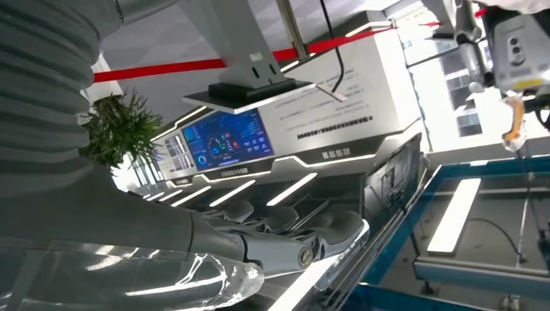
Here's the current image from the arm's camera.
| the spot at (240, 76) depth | 115.7 cm. |
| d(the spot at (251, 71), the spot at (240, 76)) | 5.0 cm. |
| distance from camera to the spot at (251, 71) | 115.5 cm. |
